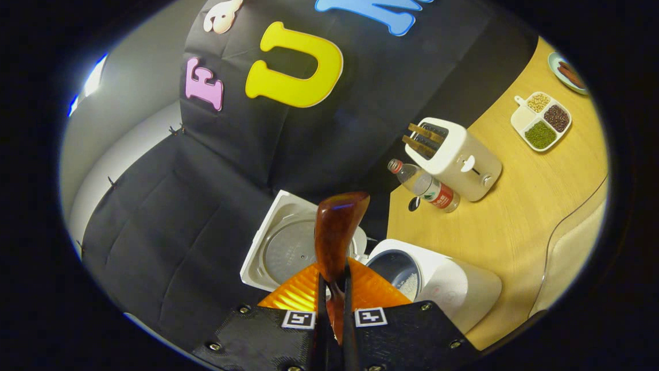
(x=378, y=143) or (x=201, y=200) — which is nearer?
(x=378, y=143)

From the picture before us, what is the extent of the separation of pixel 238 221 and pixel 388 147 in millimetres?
949

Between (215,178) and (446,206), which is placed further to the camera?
(215,178)

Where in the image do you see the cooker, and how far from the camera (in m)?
[434, 284], 0.154 m

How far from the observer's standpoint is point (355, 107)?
0.517 metres

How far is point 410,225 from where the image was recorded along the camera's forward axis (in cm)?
55.5

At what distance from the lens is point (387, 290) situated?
88mm

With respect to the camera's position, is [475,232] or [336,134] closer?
[475,232]

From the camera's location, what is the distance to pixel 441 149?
314 millimetres

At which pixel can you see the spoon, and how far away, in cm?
(336, 241), 9.5 cm

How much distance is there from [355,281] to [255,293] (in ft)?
3.197

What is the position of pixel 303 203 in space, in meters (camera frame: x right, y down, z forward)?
(-0.049, 0.038, 0.346)

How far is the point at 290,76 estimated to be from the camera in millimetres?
486

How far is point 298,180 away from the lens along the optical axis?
2.680ft

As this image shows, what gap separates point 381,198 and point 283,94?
1.956 feet

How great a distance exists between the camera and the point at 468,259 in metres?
0.274

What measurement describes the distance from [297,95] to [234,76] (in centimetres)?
29.7

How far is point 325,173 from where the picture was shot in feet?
2.438

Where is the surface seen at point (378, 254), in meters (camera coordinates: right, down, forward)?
(0.101, 0.165, 0.357)
